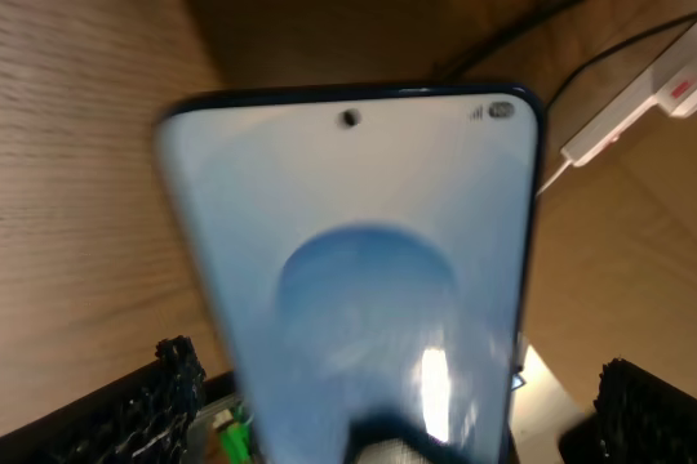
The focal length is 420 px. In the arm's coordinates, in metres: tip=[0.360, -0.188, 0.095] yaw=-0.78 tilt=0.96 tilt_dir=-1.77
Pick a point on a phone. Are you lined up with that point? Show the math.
Phone: at (351, 191)
Going straight down, the gripper lands at: (347, 309)
Gap right in the image ≈ 0.015 m
Gap up in the image ≈ 0.020 m
Image right, in the arm's axes = (cos(yaw), sin(yaw)) = (cos(-0.78), sin(-0.78)) = (0.711, -0.703)
Image up, in the arm's axes = (-sin(yaw), cos(yaw)) = (0.703, 0.711)
Move = gap right · image right + gap up · image up = 0.015 · (0.711, -0.703) + 0.020 · (0.703, 0.711) = (0.025, 0.004) m
Target = tip + move = (0.360, -0.188) + (0.025, 0.004) = (0.385, -0.184) m
Distance to move = √(0.025² + 0.004²) = 0.025 m
Lined up (within 0.02 m)? 0.025 ≥ 0.02, so no
